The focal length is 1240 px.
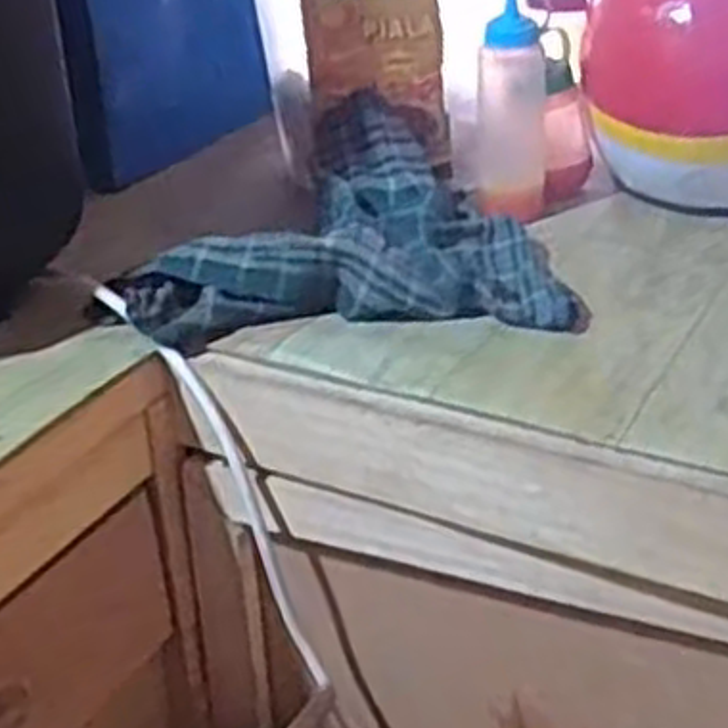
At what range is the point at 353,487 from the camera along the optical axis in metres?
0.85

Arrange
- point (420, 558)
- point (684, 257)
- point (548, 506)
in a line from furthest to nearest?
point (684, 257), point (420, 558), point (548, 506)

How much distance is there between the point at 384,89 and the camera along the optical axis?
3.383ft

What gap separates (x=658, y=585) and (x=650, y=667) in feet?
0.27

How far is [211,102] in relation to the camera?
1344 millimetres

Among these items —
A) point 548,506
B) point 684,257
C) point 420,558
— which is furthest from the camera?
point 684,257

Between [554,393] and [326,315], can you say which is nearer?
[554,393]

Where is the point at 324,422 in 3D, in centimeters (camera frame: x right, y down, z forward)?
(-2.6, 3.9, 82.6)

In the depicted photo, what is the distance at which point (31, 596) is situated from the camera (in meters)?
0.80

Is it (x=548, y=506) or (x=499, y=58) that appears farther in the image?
(x=499, y=58)

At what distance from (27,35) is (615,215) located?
50.6 centimetres

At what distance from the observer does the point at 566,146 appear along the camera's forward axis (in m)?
1.09

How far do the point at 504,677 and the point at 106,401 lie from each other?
0.34 meters

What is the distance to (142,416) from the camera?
87.7cm

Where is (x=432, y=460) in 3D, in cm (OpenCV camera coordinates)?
(4.4, 6.2, 79.9)

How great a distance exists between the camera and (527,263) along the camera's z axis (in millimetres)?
932

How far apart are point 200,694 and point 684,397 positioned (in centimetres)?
48.3

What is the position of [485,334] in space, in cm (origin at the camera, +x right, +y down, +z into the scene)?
(8.5, -2.1, 86.5)

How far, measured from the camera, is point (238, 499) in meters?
0.89

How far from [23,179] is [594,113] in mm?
472

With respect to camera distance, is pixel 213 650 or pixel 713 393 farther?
pixel 213 650

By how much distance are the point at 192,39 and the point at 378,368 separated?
62.6 centimetres

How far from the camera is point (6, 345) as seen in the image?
0.90 meters
